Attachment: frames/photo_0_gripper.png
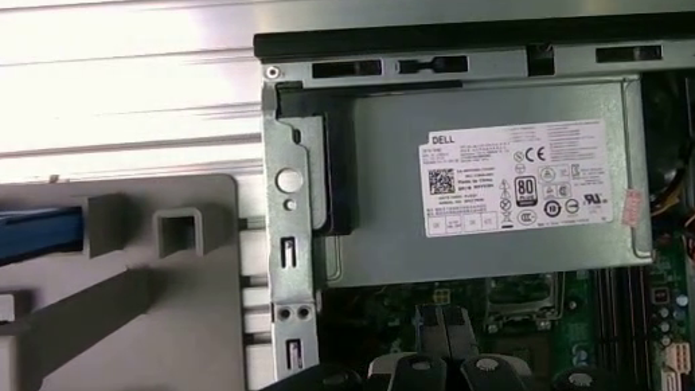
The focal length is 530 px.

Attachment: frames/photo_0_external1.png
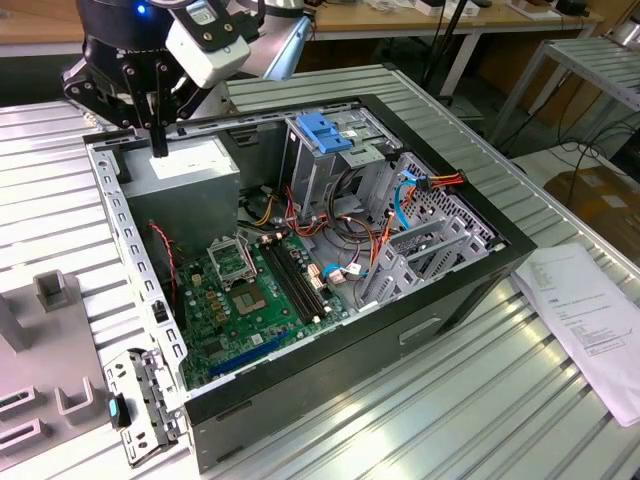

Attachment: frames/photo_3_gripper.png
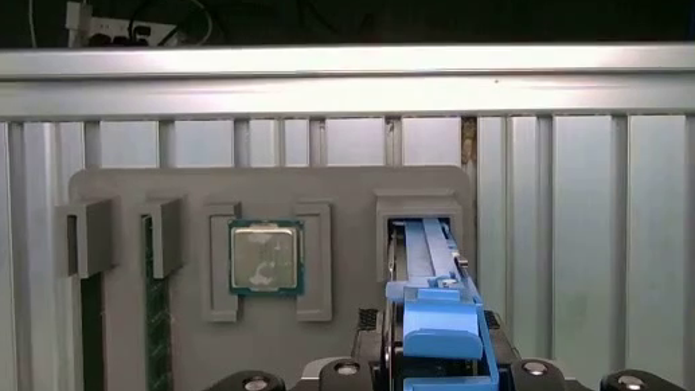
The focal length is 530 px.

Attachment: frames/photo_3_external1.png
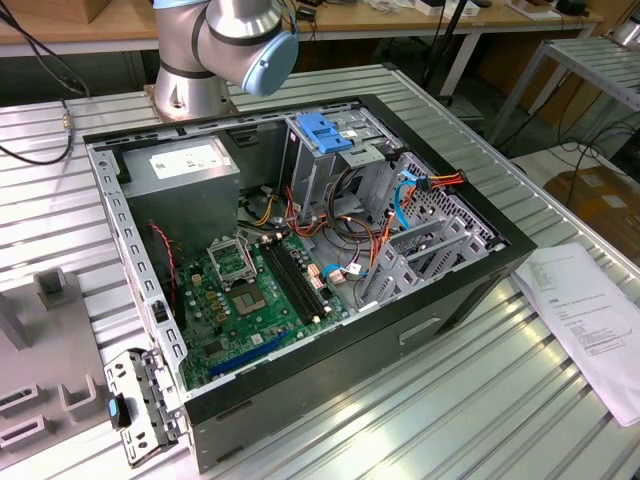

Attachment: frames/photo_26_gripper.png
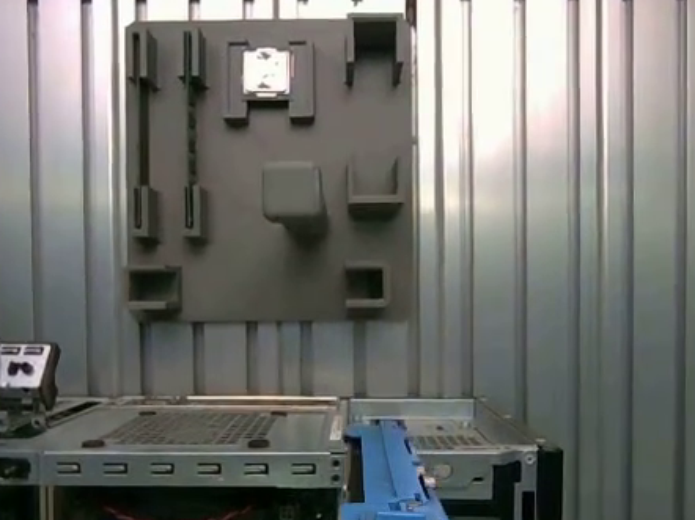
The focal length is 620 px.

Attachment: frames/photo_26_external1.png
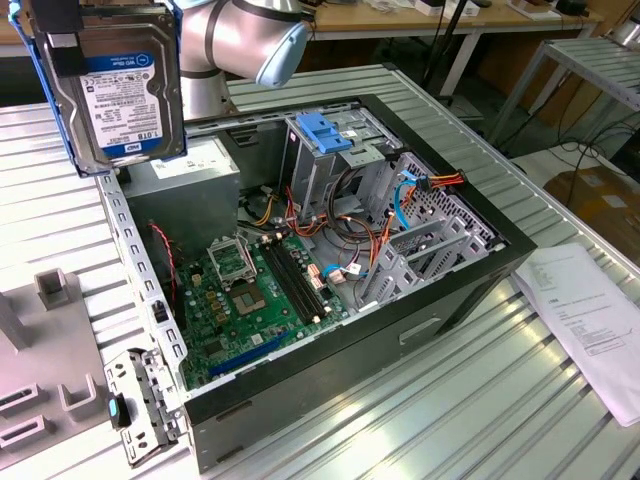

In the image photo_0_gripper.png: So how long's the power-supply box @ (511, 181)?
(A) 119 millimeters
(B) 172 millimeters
(A) 119 millimeters
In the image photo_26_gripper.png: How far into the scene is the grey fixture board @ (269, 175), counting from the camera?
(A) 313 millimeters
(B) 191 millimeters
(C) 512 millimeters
(A) 313 millimeters
